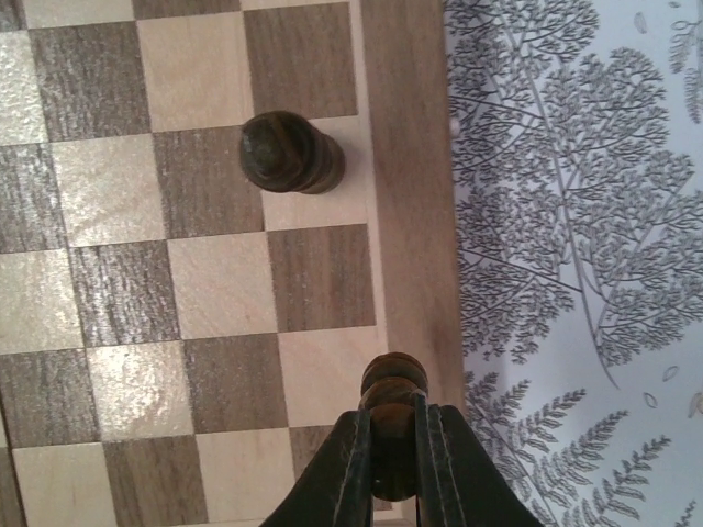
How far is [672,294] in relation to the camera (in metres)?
0.156

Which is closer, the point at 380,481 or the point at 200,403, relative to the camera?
the point at 380,481

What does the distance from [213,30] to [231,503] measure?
0.143 m

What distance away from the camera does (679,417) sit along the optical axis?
0.162 metres

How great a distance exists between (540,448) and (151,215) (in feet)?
0.508

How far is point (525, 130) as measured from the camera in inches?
6.06

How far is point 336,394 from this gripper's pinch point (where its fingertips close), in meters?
0.054

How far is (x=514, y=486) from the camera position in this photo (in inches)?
6.72

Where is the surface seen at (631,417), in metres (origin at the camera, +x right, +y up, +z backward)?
(0.103, -0.057, -0.163)

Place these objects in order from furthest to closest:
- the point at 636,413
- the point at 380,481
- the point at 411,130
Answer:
1. the point at 636,413
2. the point at 411,130
3. the point at 380,481

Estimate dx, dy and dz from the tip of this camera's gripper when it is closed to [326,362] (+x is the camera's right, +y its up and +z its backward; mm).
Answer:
(-17, 4, -50)

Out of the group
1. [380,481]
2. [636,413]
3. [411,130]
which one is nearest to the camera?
[380,481]

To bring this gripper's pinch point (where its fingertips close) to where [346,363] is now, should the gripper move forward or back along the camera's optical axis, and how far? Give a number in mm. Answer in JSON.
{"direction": "forward", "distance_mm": 50}

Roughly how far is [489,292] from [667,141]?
7.9 cm

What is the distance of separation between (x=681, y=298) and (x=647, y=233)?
2.7cm

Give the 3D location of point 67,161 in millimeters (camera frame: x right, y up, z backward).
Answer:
(-82, 29, -143)

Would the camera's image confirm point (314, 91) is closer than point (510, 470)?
Yes

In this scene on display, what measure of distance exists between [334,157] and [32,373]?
0.116 m

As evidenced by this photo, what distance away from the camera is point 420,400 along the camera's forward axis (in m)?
0.095

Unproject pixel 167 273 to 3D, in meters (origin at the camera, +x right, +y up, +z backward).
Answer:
(-0.054, -0.003, -0.145)

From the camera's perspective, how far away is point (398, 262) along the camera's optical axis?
0.456 feet

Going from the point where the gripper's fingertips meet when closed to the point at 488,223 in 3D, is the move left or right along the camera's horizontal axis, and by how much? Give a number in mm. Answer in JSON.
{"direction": "right", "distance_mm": 37}

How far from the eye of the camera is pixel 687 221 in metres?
0.153

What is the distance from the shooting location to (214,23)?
135 mm

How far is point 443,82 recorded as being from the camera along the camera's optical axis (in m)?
0.131

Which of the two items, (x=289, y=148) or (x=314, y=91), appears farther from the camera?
(x=314, y=91)

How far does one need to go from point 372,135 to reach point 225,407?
0.309 ft
